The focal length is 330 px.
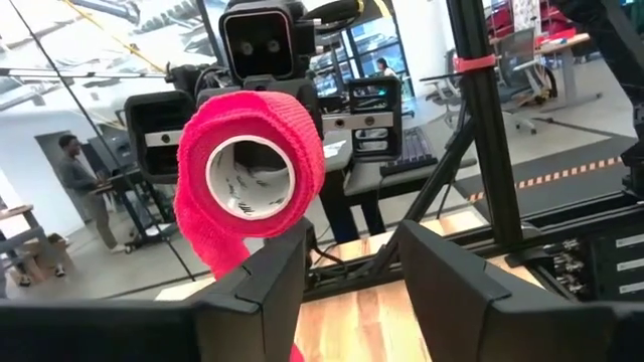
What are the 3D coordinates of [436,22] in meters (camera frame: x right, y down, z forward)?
(1.544, -2.238, 4.476)

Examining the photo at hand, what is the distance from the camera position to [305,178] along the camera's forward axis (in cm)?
10.8

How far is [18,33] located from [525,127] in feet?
18.91

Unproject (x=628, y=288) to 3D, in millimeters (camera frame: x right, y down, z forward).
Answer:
(493, 169, 524)

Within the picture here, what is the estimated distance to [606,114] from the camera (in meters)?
3.41

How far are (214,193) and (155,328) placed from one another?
0.08 meters

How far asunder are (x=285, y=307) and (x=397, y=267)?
0.53 meters

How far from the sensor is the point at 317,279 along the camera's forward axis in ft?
2.01

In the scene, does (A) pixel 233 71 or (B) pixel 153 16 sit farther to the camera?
(B) pixel 153 16

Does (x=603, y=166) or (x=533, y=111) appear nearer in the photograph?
(x=603, y=166)

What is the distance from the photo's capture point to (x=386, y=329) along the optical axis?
1.549 ft

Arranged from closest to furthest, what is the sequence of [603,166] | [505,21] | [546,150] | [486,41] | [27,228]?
[486,41] → [603,166] → [546,150] → [27,228] → [505,21]

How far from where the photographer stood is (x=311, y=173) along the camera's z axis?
4.29 inches

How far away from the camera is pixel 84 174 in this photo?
3.59 meters

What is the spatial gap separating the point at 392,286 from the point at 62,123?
16.672 feet

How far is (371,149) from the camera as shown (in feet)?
0.75

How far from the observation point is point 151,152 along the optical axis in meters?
0.23
